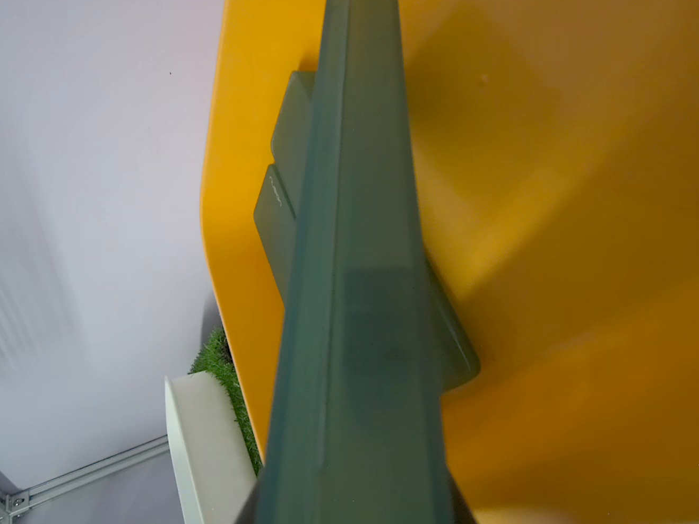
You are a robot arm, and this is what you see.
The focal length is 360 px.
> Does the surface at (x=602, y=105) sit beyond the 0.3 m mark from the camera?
no
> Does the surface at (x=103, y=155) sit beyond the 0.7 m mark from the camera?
no
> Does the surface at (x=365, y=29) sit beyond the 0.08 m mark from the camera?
yes
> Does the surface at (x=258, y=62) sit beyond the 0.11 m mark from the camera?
yes
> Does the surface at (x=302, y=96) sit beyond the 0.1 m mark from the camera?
yes
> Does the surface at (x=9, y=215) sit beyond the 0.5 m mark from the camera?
no
